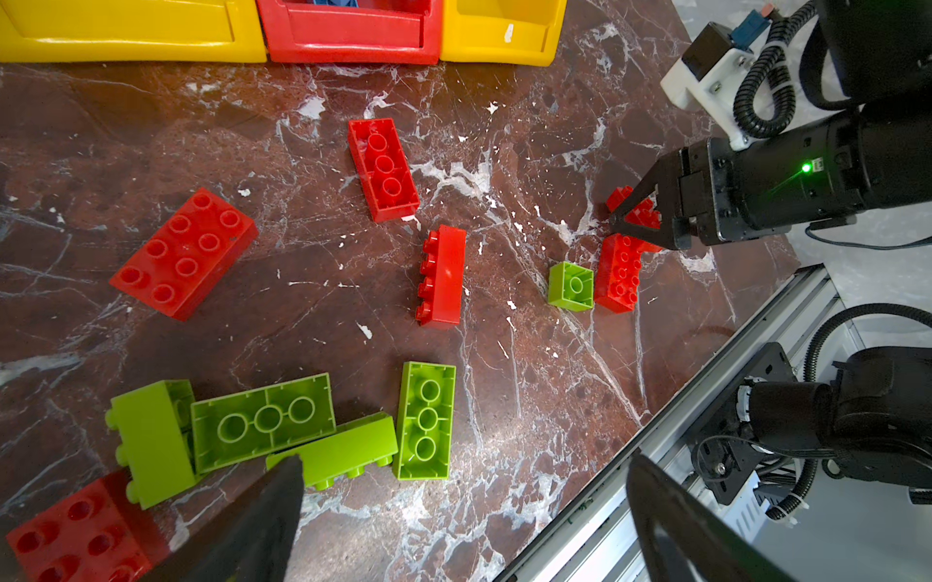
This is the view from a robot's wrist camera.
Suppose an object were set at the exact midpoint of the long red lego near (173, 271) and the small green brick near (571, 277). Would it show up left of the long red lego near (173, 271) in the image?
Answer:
no
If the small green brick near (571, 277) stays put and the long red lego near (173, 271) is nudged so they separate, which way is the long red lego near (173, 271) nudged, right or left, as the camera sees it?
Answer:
left
